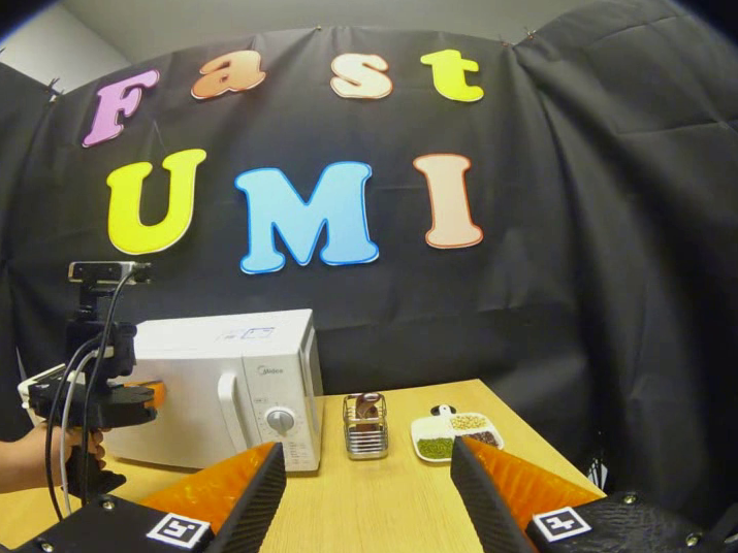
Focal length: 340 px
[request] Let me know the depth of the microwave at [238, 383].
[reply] 15.8 inches
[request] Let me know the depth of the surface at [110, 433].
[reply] 14.9 inches
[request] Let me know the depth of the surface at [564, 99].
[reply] 28.8 inches
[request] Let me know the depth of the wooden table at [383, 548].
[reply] 10.3 inches
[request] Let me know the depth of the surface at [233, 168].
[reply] 30.7 inches
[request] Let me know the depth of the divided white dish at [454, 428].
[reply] 20.8 inches
